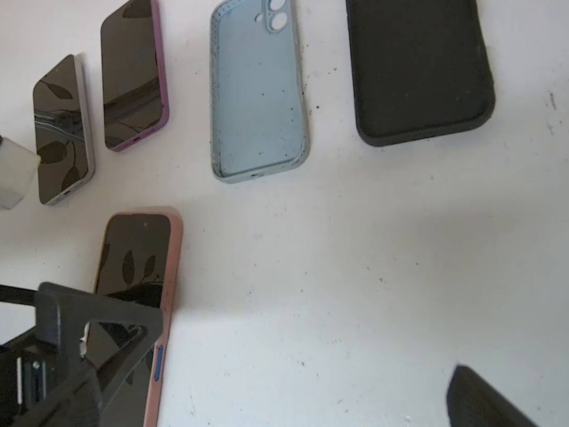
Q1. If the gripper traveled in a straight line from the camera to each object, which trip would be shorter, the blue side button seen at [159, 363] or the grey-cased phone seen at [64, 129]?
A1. The blue side button

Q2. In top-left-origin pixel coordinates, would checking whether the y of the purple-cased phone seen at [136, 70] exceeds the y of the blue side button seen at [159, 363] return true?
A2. No

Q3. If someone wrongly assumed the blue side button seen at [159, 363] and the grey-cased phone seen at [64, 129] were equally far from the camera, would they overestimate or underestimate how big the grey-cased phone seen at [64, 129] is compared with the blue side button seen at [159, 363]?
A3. Underestimate

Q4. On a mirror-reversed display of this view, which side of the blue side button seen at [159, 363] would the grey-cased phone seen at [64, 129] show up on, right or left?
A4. Right

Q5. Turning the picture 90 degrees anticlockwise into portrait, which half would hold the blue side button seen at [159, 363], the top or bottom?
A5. Bottom

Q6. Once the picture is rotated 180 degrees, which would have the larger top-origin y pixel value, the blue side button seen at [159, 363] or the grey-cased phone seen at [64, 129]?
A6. The grey-cased phone

